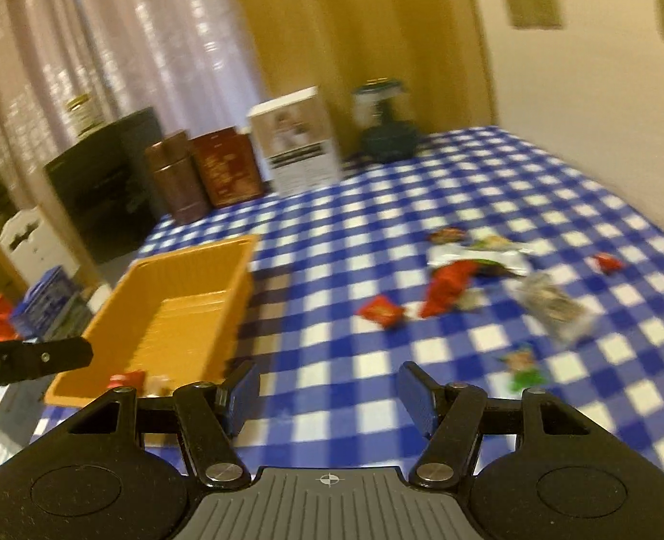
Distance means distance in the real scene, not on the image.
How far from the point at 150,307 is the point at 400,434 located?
400mm

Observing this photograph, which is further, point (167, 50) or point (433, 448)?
point (167, 50)

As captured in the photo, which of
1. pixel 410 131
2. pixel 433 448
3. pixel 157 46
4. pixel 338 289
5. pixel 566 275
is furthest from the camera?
pixel 157 46

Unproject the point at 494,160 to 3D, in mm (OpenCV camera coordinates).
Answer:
(306, -207, 604)

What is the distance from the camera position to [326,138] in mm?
645

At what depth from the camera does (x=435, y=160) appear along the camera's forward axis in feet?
2.197

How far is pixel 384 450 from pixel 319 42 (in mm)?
754

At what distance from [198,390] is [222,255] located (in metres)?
0.400

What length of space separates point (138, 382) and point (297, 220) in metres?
0.372

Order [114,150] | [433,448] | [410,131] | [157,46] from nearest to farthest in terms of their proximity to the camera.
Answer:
[433,448] < [410,131] < [114,150] < [157,46]

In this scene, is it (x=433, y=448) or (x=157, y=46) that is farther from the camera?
(x=157, y=46)

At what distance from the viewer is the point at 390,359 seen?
0.317 metres

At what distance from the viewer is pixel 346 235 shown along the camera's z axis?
523mm

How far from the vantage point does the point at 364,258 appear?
1.518 ft

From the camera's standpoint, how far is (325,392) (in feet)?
1.003

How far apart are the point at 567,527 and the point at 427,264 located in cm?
38.9

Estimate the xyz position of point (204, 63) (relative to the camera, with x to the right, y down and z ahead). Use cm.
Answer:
(-57.7, -94.6, 137.3)

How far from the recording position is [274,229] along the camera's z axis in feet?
1.993

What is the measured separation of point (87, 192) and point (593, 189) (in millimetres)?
1210

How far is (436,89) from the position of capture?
2.398ft

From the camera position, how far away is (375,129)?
685 millimetres

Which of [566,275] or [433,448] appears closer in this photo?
[433,448]

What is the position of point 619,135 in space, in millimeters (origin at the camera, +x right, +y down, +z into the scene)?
(413, -197, 366)
